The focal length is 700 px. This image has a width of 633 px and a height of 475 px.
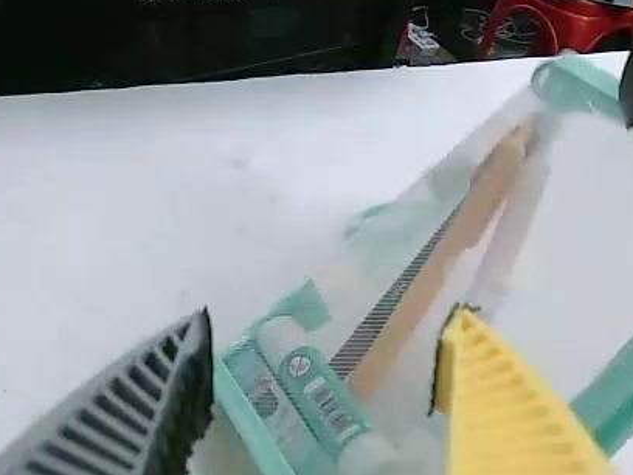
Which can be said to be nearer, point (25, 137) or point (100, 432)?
point (100, 432)

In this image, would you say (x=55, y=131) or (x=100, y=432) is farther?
(x=55, y=131)

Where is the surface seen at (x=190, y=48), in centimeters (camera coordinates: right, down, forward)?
(-11.7, -17.5, 63.6)

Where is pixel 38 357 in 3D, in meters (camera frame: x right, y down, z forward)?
(-0.123, 0.053, 0.305)

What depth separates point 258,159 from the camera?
435 millimetres

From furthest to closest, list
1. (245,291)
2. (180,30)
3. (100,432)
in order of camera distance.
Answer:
(180,30)
(245,291)
(100,432)

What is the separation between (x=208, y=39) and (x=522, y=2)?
4.416ft

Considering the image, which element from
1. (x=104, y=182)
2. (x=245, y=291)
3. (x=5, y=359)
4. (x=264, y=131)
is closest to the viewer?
(x=5, y=359)

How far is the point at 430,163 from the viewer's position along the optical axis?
0.449m

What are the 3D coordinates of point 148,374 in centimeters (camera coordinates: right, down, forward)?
(-2.7, 2.2, 11.0)

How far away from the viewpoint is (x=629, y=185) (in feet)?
0.835

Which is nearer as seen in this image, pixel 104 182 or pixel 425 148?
pixel 104 182

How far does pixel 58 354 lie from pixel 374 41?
1.686 ft

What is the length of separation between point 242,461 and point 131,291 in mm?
107

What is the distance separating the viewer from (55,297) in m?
0.332

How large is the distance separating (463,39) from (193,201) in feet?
6.520

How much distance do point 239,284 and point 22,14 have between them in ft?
1.268

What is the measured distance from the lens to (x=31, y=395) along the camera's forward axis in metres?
0.291

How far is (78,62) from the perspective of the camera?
0.625m

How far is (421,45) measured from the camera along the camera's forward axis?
2.232 m

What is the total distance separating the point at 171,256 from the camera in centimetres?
36.2

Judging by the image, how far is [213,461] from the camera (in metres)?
0.277
